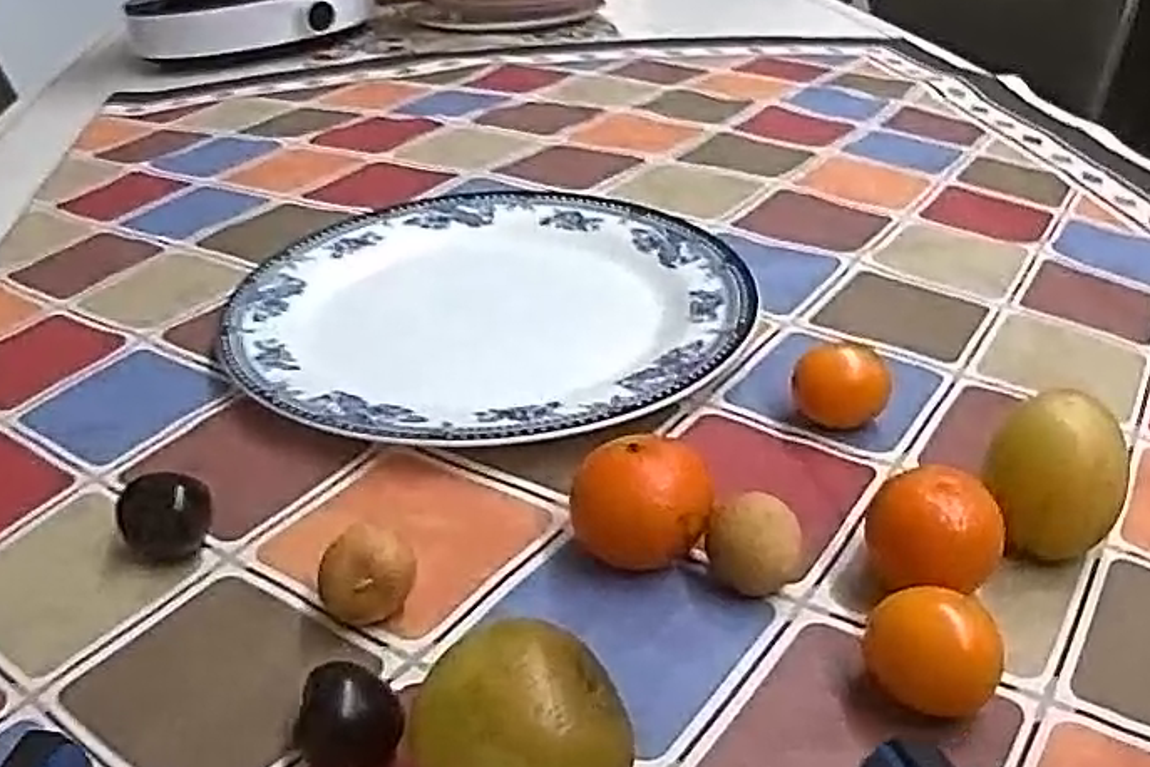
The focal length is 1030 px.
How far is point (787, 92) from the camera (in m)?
0.70
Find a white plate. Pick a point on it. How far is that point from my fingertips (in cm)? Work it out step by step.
Where the fingertips would meet: at (473, 732), depth ≈ 13.1 cm
White plate: at (454, 319), depth ≈ 42.5 cm
Ahead = object depth - fingertip depth = 42.5 - 13.1 = 29.4 cm
Right of the fingertips ≈ -0.9 cm
Down from the fingertips ≈ -9.5 cm
Distance = √(ahead² + right² + down²) = √(29.4² + (-0.9)² + (-9.5)²) = 30.9 cm
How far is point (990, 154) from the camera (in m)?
0.59
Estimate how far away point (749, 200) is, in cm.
52.6
